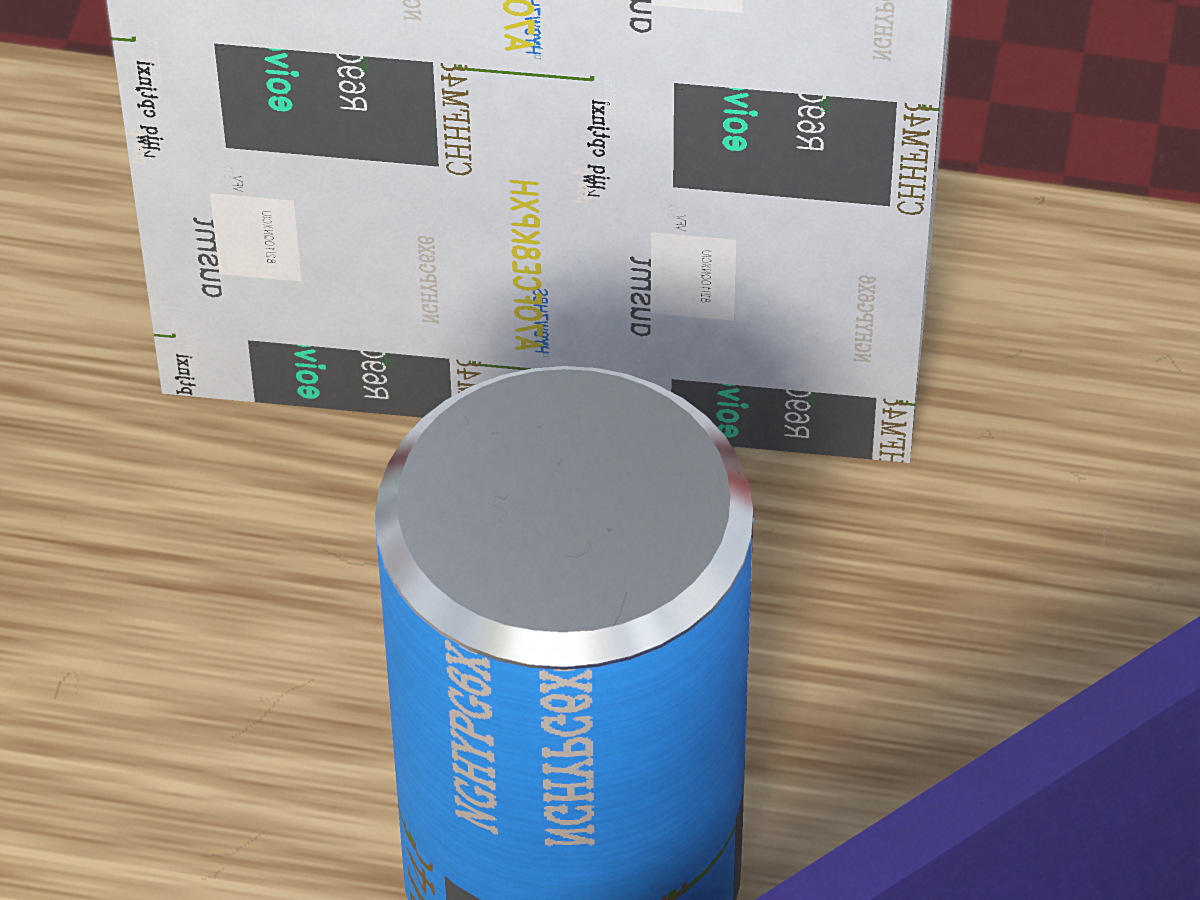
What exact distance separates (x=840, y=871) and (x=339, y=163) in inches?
8.56

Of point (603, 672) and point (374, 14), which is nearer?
point (603, 672)

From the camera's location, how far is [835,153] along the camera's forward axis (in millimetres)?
822

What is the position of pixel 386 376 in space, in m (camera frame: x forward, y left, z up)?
(0.893, 0.045, 0.016)

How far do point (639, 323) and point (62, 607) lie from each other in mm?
133

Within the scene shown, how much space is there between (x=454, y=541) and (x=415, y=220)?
140 millimetres

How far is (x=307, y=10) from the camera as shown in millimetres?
808

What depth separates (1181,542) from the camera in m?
0.882

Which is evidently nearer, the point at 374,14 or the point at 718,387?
the point at 374,14

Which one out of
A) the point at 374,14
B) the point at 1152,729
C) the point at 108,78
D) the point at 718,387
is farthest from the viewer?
the point at 108,78

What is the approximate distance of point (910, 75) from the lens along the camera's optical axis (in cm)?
80.2

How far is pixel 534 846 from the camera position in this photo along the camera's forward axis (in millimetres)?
761

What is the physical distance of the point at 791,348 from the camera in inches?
34.23

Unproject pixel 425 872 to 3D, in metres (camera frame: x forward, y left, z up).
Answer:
(0.794, 0.033, -0.079)

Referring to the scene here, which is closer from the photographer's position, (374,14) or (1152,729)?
(1152,729)

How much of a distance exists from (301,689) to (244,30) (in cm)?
13.8

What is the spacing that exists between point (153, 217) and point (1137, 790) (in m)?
0.252

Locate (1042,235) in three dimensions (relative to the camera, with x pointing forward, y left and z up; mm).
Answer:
(935, -98, 47)

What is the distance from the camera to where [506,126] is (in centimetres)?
82.7

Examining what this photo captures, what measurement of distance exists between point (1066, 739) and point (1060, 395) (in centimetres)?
21.0

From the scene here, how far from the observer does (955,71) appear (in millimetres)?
2005

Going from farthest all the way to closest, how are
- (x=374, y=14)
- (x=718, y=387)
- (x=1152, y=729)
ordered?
(x=718, y=387) > (x=374, y=14) > (x=1152, y=729)

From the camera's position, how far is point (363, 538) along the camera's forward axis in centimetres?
88.4
